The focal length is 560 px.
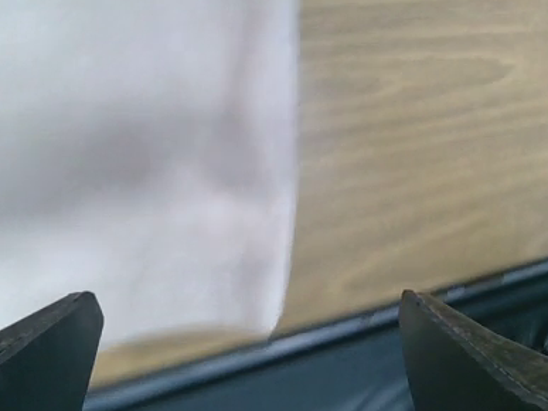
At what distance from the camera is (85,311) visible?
14.1cm

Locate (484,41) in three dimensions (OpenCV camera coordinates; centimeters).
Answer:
(9.2, -7.1, 24.7)

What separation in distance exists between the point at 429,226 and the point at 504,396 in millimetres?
196

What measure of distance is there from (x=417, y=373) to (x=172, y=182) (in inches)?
4.52

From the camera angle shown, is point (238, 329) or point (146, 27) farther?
point (238, 329)

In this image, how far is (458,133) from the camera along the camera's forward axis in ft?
0.856

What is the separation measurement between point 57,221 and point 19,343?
0.098 metres

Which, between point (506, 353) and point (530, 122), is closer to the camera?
point (506, 353)

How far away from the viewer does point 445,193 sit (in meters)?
0.272

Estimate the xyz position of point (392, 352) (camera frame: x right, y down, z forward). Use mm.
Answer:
(66, 81, 300)

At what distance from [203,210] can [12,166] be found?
70mm

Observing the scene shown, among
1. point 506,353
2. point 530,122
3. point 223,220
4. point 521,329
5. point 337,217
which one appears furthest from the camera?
point 521,329

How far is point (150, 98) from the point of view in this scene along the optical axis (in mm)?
194

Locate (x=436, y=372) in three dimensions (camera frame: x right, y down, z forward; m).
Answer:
(0.036, 0.036, 0.118)

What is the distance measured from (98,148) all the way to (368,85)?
11.0 cm

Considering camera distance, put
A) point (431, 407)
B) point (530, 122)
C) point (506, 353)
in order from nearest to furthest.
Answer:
point (506, 353) < point (431, 407) < point (530, 122)

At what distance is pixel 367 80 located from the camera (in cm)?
22.9

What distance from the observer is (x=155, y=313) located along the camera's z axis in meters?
0.226

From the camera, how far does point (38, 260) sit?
19.7 cm

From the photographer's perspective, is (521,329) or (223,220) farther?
(521,329)

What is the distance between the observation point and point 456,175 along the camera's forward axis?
0.271 m

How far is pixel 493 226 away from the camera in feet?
0.973

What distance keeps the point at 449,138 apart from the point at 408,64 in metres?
0.045
